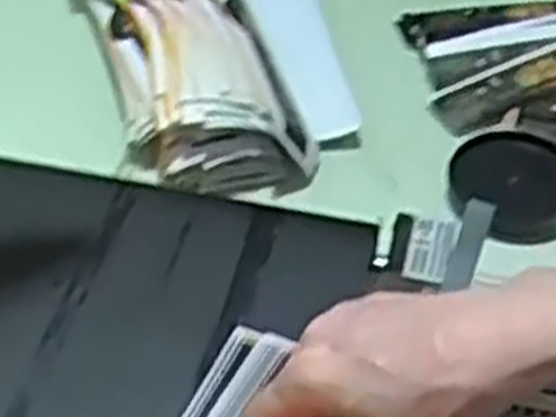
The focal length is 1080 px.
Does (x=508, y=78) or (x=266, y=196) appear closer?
(x=266, y=196)

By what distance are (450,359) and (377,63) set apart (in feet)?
1.52

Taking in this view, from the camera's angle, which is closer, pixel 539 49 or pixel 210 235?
pixel 210 235

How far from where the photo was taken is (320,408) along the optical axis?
0.47 metres

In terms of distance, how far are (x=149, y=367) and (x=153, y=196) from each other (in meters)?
0.11

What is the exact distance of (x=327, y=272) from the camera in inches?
24.50

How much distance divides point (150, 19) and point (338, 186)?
0.658ft

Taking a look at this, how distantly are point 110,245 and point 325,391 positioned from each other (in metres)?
0.19

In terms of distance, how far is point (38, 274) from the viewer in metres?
0.61

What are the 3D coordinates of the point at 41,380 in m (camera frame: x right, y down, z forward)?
(-0.125, 0.091, 0.562)

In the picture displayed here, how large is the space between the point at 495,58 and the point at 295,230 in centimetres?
33.3

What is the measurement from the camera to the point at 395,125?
2.777 feet

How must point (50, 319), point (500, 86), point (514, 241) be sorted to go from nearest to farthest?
point (50, 319)
point (514, 241)
point (500, 86)

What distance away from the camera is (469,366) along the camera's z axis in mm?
447

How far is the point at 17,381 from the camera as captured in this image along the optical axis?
560mm

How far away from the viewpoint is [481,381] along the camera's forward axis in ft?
1.47

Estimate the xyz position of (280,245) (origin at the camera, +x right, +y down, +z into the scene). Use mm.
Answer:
(1, 22, 634)

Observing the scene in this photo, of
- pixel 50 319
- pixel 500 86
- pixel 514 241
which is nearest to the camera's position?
pixel 50 319

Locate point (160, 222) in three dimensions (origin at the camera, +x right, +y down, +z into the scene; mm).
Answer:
(-68, 8, 626)

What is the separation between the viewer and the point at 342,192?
79.5 centimetres

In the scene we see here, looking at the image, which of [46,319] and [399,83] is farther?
[399,83]

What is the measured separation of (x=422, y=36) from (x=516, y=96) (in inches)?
3.99

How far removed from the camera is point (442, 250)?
64.5cm
